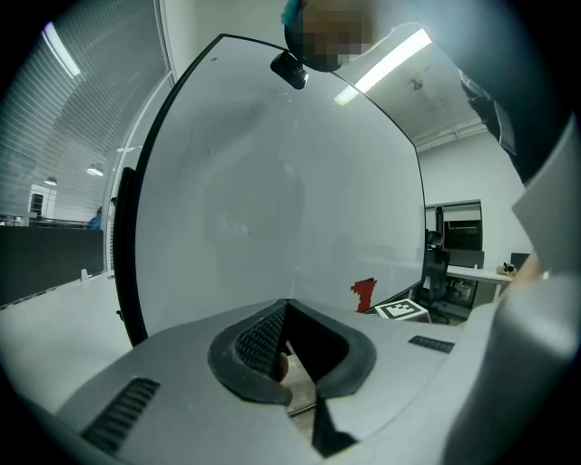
Prompt: Looking at this photo, would you say the surface at (x=344, y=341) is nearer to the camera than the surface at (x=283, y=307)? Write 1 for yes and 0 for no.
Response: 1

Prompt: Report the depth value at the surface at (x=347, y=343). No need to be exact. Spell it out.
Response: five centimetres

Prompt: At what distance from the camera does the surface at (x=344, y=342) appear? No need to be exact. Spell it out.
Response: five centimetres

Prompt: What's the distance from my viewpoint to the surface at (x=320, y=321)? No need to be exact. Spell it out.
Response: seven centimetres

